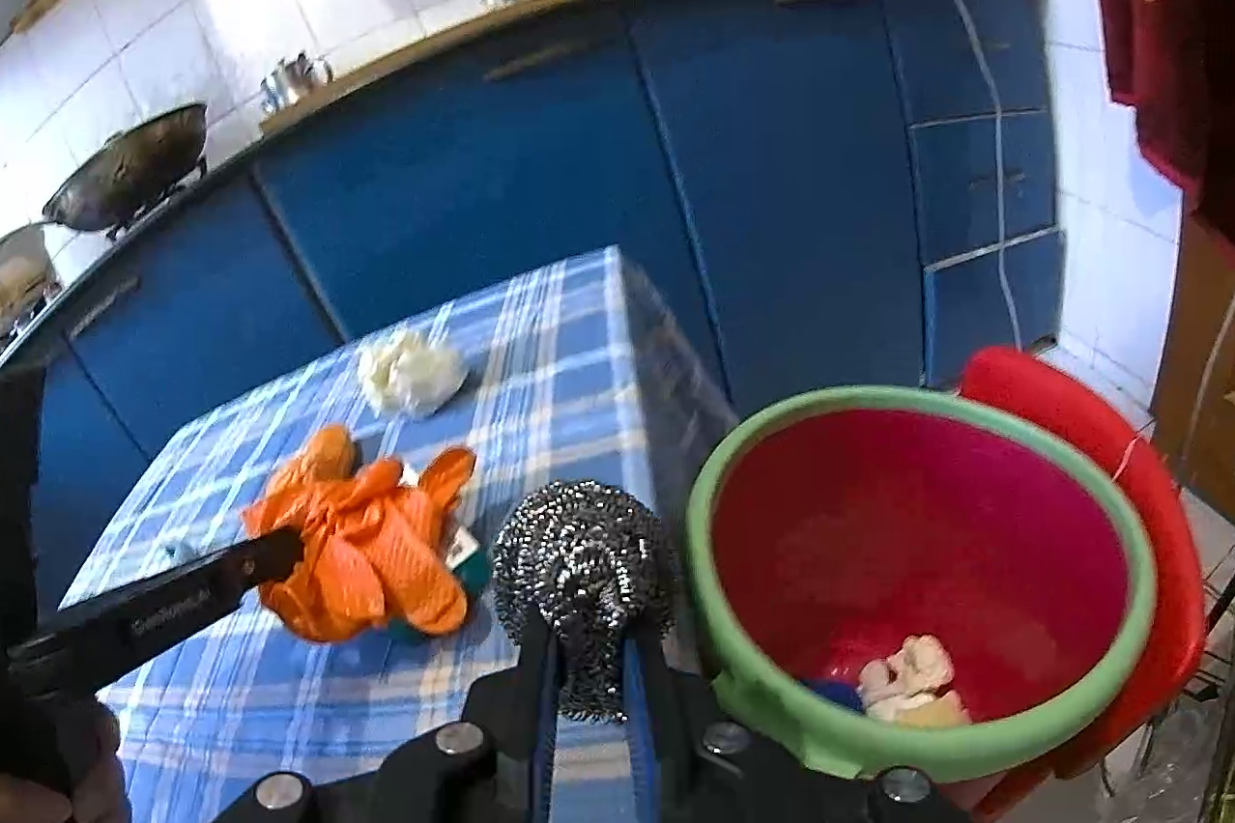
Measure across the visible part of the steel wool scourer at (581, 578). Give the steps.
Physical size ~ 5.8 cm
Edge pixels: (577, 480), (588, 721)
Apparent size = sqrt((588 - 577)**2 + (721 - 480)**2) = 241 px
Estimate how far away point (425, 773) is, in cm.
7.0
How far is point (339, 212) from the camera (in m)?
0.61
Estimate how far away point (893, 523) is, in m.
0.38
